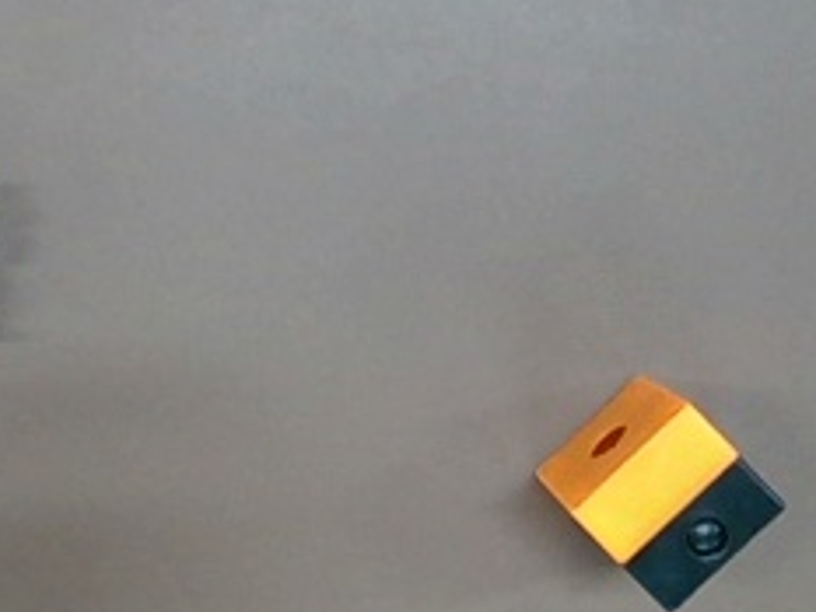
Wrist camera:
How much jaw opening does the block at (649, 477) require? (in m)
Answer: Roughly 0.089 m.
